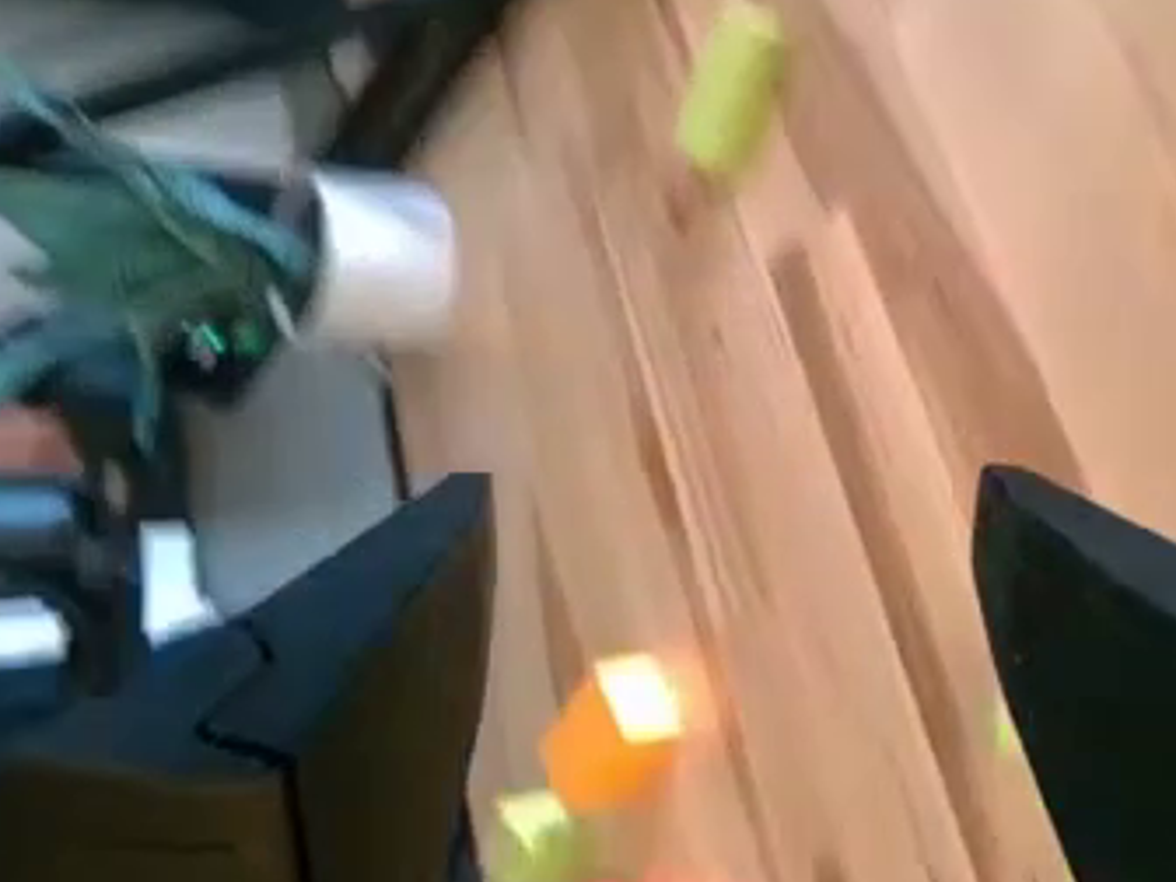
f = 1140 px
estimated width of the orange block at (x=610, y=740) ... 4.8cm.
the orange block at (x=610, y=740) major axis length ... 6.8cm.
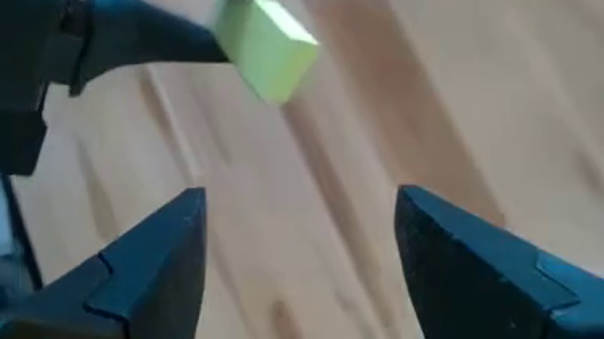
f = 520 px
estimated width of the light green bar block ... 3.3cm.
